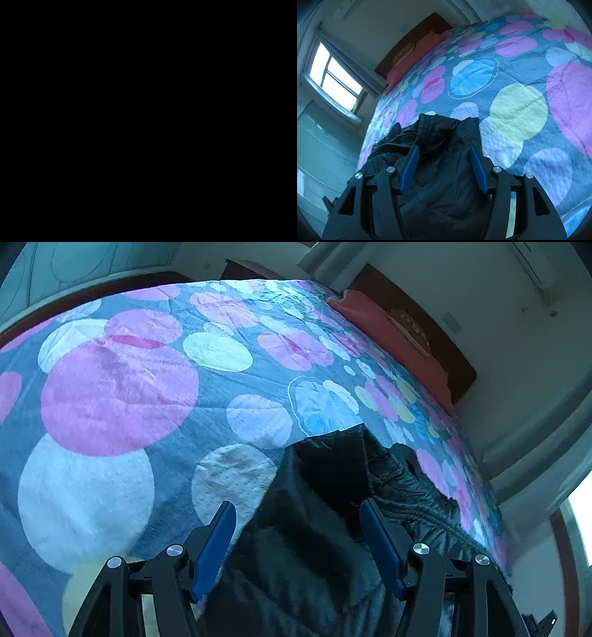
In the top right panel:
[request] Please report the distance between the lens and the surface at (375, 128). Measure in centimetres. Just the number.
[reply] 73.8
[request] By what amount is the surface at (369, 108) deeper than the surface at (451, 144), in centimetres? Just the number.
[reply] 164.4
[request] Find the depth of the quilt located at (527, 103). Measure in centimetres. Just the number.
[reply] 13.6
[request] Camera-wise, the surface at (428, 161) or the surface at (382, 77), which is closer?
[reply] surface at (428, 161)
